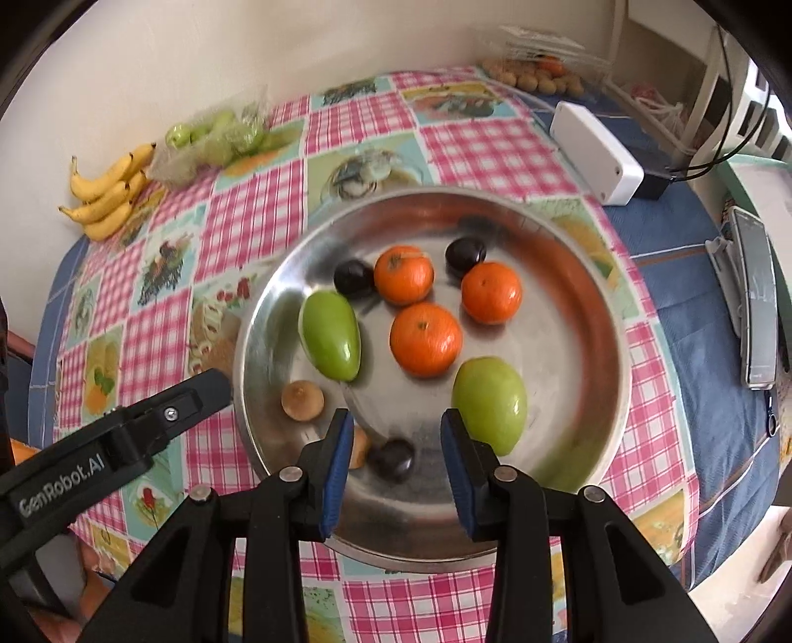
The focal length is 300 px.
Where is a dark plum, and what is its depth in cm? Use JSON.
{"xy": [395, 459], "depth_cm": 14.8}
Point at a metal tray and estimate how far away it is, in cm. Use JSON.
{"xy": [584, 317], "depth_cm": 15.7}
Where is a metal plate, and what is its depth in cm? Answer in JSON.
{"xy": [614, 317], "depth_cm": 13.8}
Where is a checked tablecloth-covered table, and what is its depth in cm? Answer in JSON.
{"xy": [258, 208], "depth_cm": 25.3}
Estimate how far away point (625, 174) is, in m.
0.159
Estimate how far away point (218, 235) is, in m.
0.253
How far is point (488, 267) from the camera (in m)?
0.162
